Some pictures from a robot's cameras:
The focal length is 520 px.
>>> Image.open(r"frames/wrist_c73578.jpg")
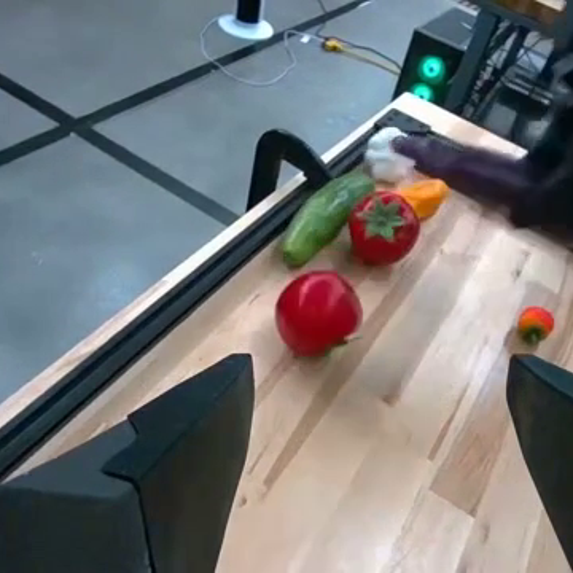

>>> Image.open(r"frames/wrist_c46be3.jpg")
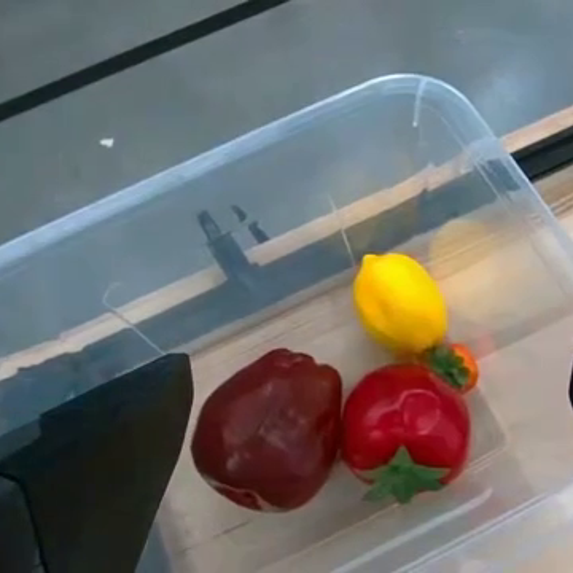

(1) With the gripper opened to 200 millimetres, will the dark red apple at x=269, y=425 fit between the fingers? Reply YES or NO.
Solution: YES
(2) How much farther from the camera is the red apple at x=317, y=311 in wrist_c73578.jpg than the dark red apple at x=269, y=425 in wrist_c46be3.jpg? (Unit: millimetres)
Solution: 139 millimetres
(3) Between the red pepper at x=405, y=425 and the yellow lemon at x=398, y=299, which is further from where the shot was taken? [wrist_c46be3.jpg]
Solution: The yellow lemon
